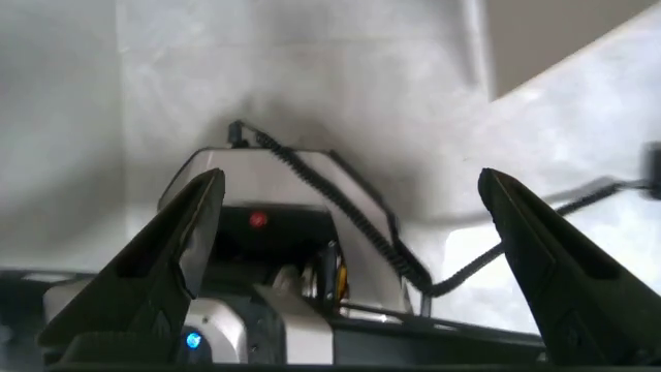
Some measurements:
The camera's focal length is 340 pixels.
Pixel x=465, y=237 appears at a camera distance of 0.759 metres.
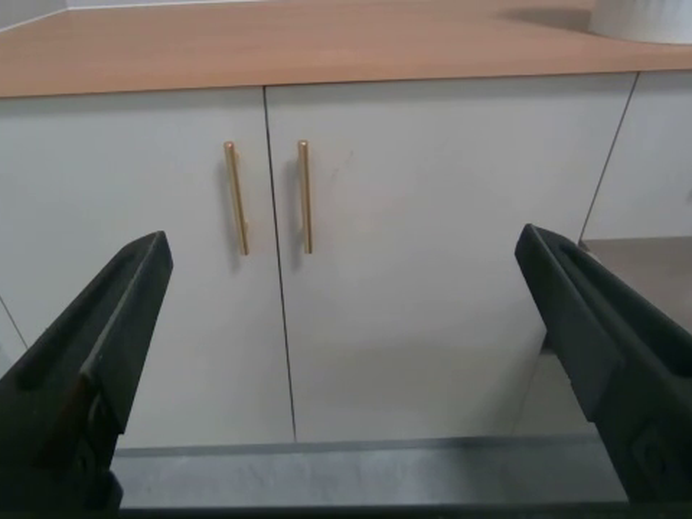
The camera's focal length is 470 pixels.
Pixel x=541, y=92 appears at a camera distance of 0.526 metres.
